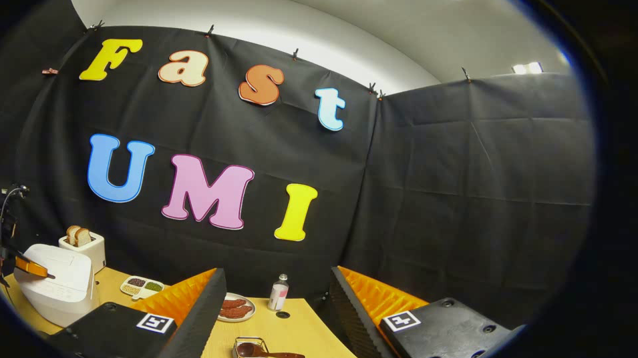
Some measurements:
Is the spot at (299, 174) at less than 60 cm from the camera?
no

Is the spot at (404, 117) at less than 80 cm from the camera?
no

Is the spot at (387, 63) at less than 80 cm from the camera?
no

